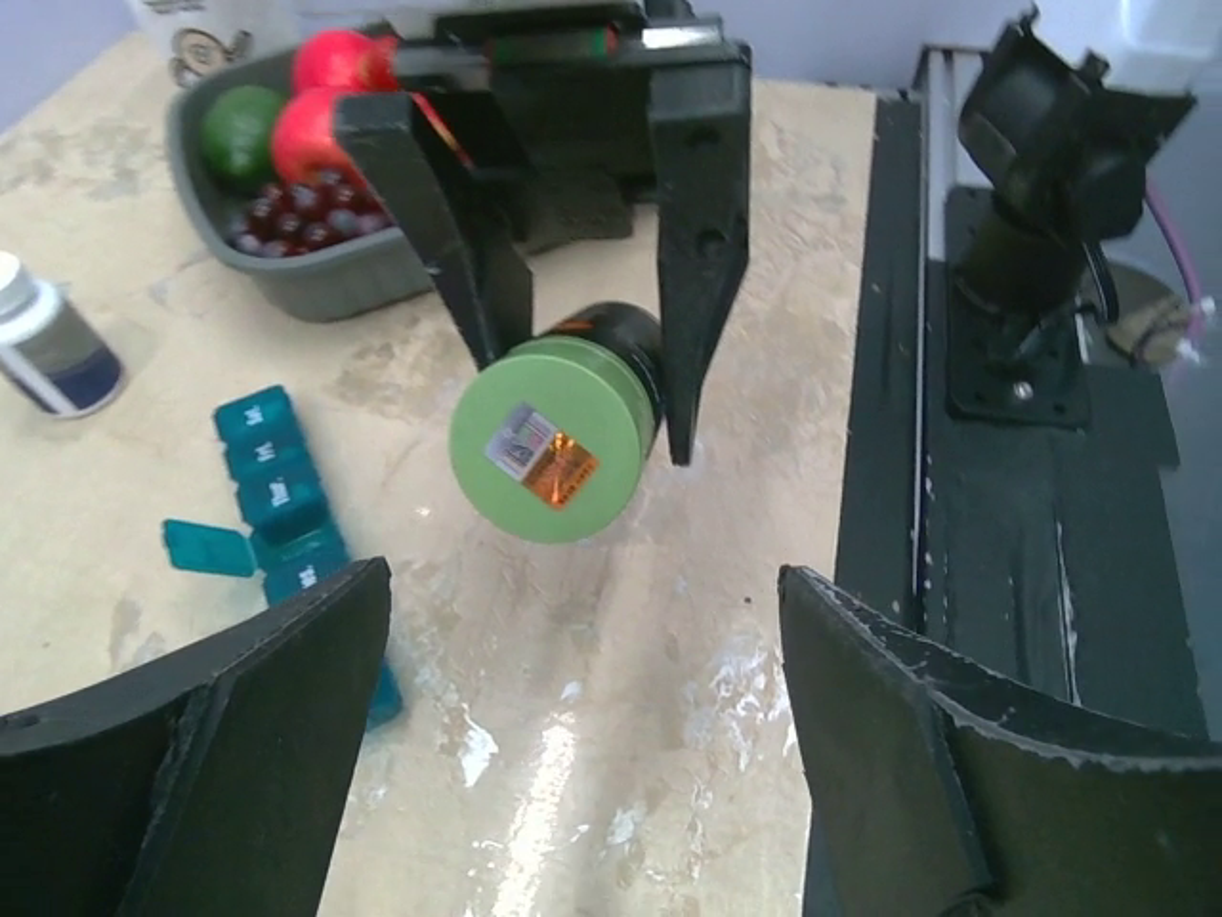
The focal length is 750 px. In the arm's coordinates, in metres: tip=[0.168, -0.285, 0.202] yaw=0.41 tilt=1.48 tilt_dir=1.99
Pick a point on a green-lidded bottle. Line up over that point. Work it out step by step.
Green-lidded bottle: pixel (554, 428)
Spot straight below the gripper: (642, 805)
Offset right in the image ~ -0.009 m
Offset up in the image ~ 0.047 m
Image right, in the arm's axes = (cos(yaw), sin(yaw)) = (cos(0.41), sin(0.41)) = (0.917, 0.399)
Image up, in the arm's axes = (-sin(yaw), cos(yaw)) = (-0.399, 0.917)
Move = offset right * image right + offset up * image up = -0.009 * (0.917, 0.399) + 0.047 * (-0.399, 0.917) = (-0.027, 0.040) m
New position = tip + move = (0.168, -0.285) + (-0.027, 0.040) = (0.141, -0.245) m
Length of the move = sqrt((-0.027)**2 + 0.040**2) = 0.048 m
Already lined up (within 0.02 m)? 0.048 >= 0.02, so no
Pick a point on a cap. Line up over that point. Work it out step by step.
Cap: pixel (20, 287)
Spot straight below the gripper: (642, 805)
Offset right in the image ~ -0.311 m
Offset up in the image ~ 0.231 m
Image right, in the arm's axes = (cos(yaw), sin(yaw)) = (cos(0.41), sin(0.41)) = (0.917, 0.399)
Image up, in the arm's axes = (-sin(yaw), cos(yaw)) = (-0.399, 0.917)
Move = offset right * image right + offset up * image up = -0.311 * (0.917, 0.399) + 0.231 * (-0.399, 0.917) = (-0.377, 0.088) m
New position = tip + move = (0.168, -0.285) + (-0.377, 0.088) = (-0.209, -0.197) m
Length of the move = sqrt((-0.377)**2 + 0.088**2) = 0.387 m
Already lined up (within 0.02 m)? 0.387 >= 0.02, so no
